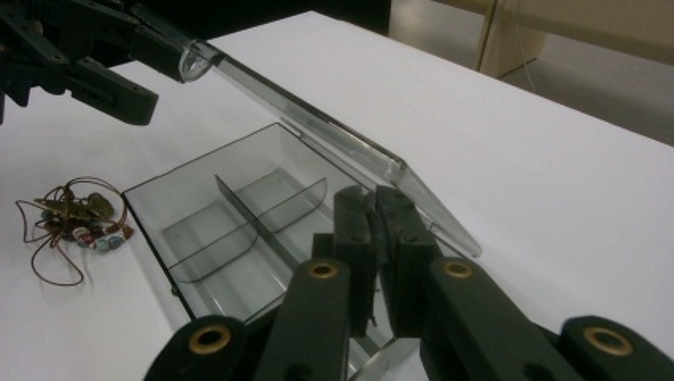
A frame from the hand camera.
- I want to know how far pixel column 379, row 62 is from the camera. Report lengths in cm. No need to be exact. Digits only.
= 45
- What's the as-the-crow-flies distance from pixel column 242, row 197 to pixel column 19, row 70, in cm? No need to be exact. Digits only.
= 15
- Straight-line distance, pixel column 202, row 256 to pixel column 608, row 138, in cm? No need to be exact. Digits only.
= 37
